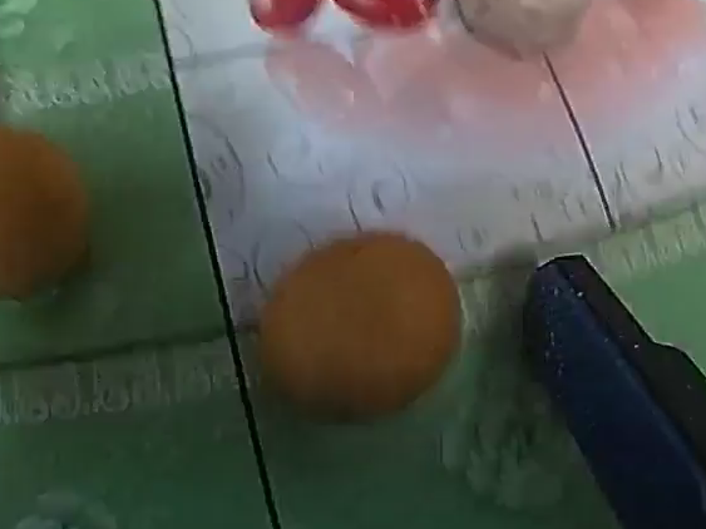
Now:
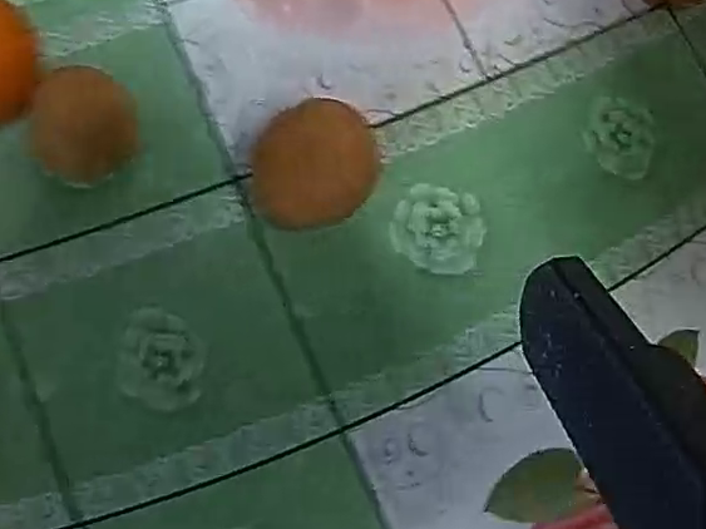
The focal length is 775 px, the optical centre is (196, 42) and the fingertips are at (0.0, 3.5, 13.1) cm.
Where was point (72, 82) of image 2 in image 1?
out of view
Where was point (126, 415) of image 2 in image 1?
out of view
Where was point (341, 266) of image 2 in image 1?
[365, 477]
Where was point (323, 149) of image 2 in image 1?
[374, 306]
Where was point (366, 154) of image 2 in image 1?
[439, 323]
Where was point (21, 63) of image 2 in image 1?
out of view
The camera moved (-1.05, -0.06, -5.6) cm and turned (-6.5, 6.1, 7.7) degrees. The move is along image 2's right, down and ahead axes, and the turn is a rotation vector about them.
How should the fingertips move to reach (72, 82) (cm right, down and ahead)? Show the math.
In image 1: out of view, so can't triangulate
Depth by eye ≈ 15.7 cm
Right of the camera = (x − centre x) × depth / focal length = (72 − 196) × 15.7 / 775 = -2.5 cm
Down from the camera = (y − centre y) × depth / focal length = (82 − 42) × 15.7 / 775 = 0.8 cm
Offset = (right, down, depth) − fingertips = (-2.5, 0.8, 15.7) − (0.0, 3.5, 13.1) = (-2.5, -2.7, 2.6) cm
Between the fingers? no
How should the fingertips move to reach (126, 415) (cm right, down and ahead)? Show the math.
In image 1: out of view, so can't triangulate
Depth by eye ≈ 14.6 cm
Right of the camera ≈ -1.5 cm
Down from the camera ≈ 7.7 cm
Offset = (right, down, depth) − fingertips = (-1.5, 7.7, 14.6) − (0.0, 3.5, 13.1) = (-1.5, 4.2, 1.5) cm
Between the fingers? no
